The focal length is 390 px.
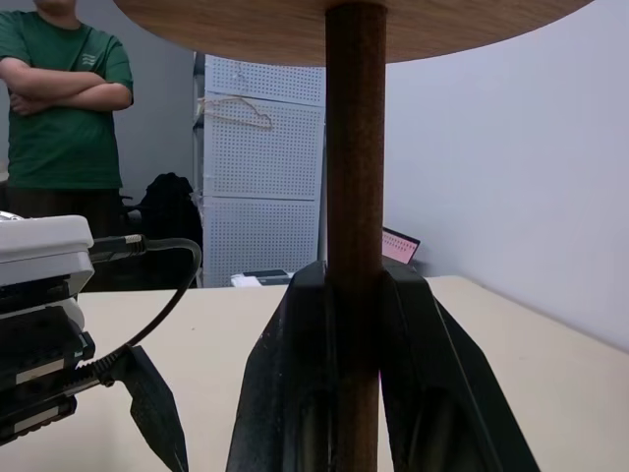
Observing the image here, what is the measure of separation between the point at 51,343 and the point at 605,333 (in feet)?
2.357

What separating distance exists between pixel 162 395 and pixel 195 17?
161 millimetres

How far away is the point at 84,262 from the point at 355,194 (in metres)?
0.122

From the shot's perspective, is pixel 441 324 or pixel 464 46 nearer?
pixel 441 324

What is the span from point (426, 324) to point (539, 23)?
8.2 centimetres

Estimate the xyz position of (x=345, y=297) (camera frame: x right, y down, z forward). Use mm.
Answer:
(8, 13, 82)

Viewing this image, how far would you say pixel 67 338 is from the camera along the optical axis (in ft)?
0.544

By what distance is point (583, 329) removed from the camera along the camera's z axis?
62.6 centimetres

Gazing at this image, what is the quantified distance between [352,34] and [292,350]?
62 mm

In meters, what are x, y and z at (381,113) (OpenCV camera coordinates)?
(0.015, -0.025, 0.080)

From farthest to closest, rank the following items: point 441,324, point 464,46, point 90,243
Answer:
point 90,243
point 464,46
point 441,324

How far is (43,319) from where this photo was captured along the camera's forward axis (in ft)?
0.541

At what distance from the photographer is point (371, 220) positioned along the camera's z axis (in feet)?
0.262

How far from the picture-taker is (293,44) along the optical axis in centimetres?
11.1

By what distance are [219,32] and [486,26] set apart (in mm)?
67

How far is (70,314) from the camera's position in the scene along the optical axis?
6.87 inches

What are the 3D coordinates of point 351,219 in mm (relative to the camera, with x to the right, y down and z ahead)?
(9, -3, 80)

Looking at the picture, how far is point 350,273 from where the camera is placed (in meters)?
0.081

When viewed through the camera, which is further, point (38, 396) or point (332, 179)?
point (38, 396)

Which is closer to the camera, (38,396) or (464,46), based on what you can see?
(464,46)

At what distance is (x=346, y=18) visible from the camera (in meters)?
0.079

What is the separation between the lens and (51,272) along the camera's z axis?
0.143 meters

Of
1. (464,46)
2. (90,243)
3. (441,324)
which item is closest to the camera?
(441,324)
